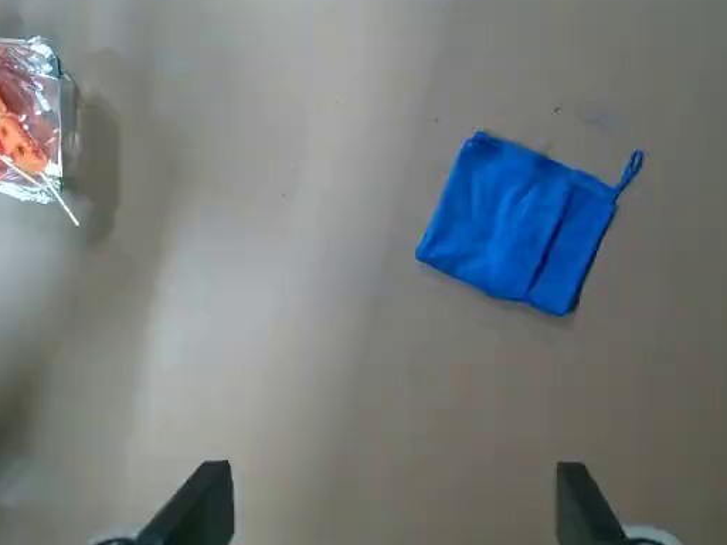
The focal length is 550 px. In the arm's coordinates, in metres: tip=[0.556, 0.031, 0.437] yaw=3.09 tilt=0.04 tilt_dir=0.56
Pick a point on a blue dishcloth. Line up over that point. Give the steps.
Blue dishcloth: pixel (516, 230)
Going straight down, the gripper lands at: (435, 270)
Error right in the image: about 0.084 m
Error up in the image: about 0.043 m
Image right, in the arm's axes = (cos(yaw), sin(yaw)) = (cos(3.09), sin(3.09)) = (-0.999, 0.052)
Image up, in the arm's axes = (-sin(yaw), cos(yaw)) = (-0.052, -0.999)
Move = error right * image right + error up * image up = 0.084 * (-0.999, 0.052) + 0.043 * (-0.052, -0.999) = (-0.086, -0.039) m
Target = tip + move = (0.556, 0.031) + (-0.086, -0.039) = (0.470, -0.008) m
Distance to move = sqrt((-0.086)^2 + (-0.039)^2) = 0.094 m
Lined up already (within 0.02 m)? 0.094 >= 0.02, so no
